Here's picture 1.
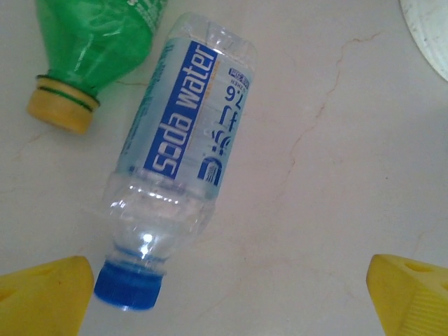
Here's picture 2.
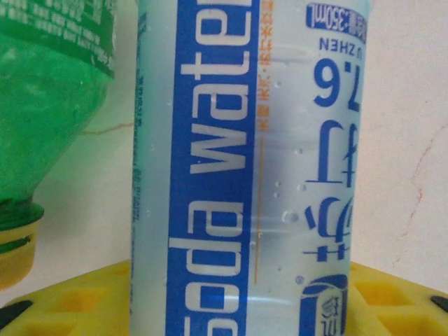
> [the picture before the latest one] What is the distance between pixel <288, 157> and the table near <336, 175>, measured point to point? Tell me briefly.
It comes to 5.2 centimeters.
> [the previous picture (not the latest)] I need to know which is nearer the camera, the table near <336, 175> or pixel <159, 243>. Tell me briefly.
Pixel <159, 243>, I think.
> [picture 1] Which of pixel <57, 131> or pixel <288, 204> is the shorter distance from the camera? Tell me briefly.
Pixel <57, 131> is closer to the camera.
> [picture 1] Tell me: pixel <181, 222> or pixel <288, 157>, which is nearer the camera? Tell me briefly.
Pixel <181, 222> is the nearer one.
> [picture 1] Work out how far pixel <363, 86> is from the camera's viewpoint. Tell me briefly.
It's about 27.5 centimeters away.
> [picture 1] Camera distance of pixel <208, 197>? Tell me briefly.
13.9 centimeters, roughly.
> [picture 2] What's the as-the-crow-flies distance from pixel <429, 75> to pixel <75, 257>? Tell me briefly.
I get 16.8 centimeters.
